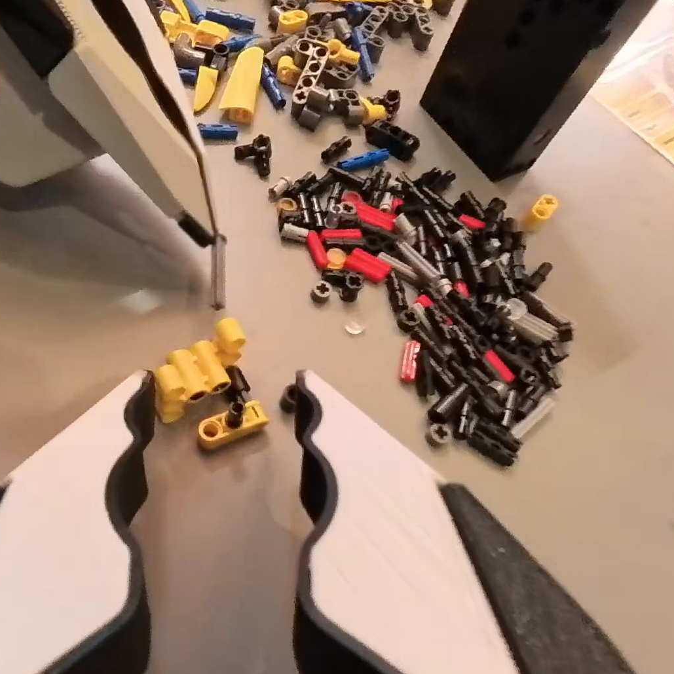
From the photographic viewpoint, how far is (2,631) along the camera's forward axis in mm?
55

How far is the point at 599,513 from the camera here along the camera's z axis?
7.55 inches

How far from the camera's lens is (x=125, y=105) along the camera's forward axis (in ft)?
0.49

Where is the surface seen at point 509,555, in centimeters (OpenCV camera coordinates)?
(2.5, 3.4, 8.3)

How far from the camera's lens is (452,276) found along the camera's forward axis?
224mm

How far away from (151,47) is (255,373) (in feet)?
0.35

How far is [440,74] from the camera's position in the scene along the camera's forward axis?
0.903 feet

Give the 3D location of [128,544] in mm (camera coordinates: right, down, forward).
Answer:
(-33, 32, 72)

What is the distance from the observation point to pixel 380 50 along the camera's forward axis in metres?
0.29

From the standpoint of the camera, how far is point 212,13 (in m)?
0.28

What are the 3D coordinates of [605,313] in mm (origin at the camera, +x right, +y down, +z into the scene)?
(103, -5, 246)

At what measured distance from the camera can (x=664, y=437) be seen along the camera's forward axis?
21.8 cm

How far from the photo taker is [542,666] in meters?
0.07
